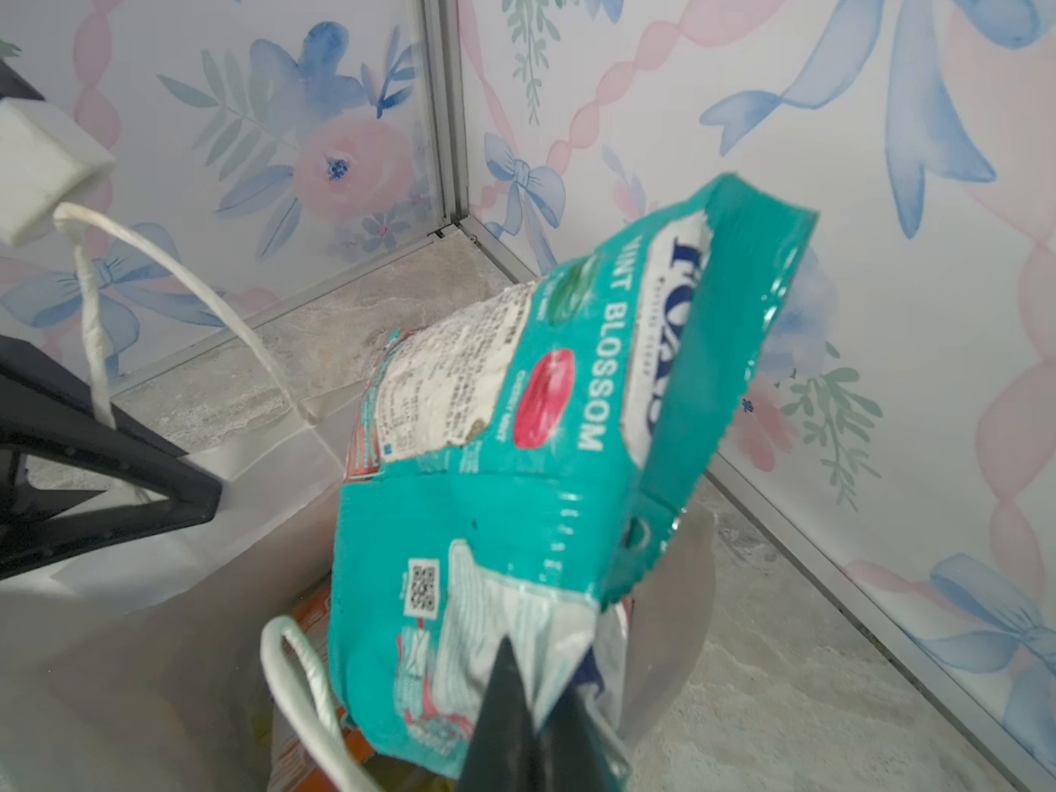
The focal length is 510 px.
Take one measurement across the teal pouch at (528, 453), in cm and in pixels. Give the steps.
True size: about 11.0 cm
Opposite edges: (400, 758), (624, 228)
Apparent size = sqrt((624 - 400)^2 + (758 - 228)^2) = 575 px
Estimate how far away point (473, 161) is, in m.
0.64
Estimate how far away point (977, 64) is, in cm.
24.5
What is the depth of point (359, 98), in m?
0.55
